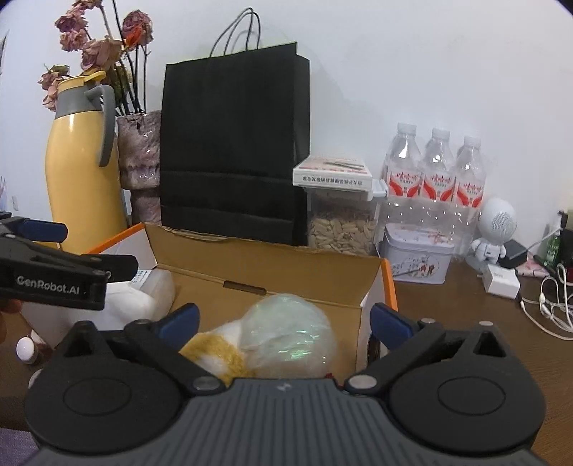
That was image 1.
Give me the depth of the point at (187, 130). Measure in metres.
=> 0.391 metres
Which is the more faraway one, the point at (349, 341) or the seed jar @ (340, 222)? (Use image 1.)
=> the seed jar @ (340, 222)
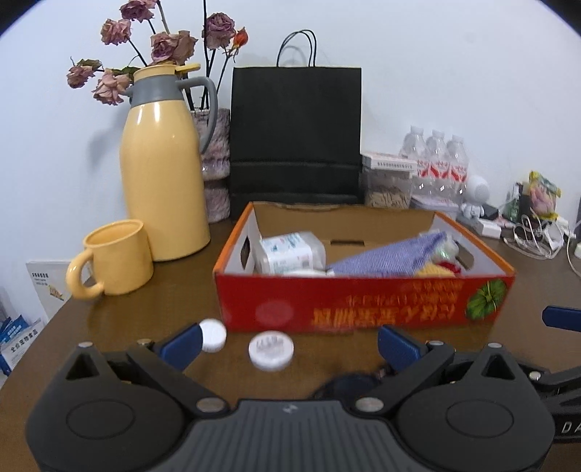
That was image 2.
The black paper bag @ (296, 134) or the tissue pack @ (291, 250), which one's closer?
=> the tissue pack
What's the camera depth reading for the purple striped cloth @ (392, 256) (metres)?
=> 0.275 metres
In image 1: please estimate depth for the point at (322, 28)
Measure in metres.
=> 0.362 metres
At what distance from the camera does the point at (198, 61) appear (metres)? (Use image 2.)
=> 0.468 metres
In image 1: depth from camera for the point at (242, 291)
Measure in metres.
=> 0.324 metres
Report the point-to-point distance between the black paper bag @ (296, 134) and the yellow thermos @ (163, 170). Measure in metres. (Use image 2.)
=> 0.256 metres
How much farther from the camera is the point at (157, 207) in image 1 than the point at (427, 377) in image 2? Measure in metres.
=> 0.408 metres
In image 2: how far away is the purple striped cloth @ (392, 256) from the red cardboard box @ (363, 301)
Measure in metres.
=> 0.072 metres
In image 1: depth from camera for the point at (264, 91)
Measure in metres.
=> 0.332 metres
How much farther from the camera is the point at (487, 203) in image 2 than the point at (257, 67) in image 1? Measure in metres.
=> 0.302 metres
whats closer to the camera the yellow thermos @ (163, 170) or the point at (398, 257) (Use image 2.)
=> the point at (398, 257)
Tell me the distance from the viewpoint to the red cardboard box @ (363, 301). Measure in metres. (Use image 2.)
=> 0.236 metres
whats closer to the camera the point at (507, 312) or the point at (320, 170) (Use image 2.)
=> the point at (507, 312)
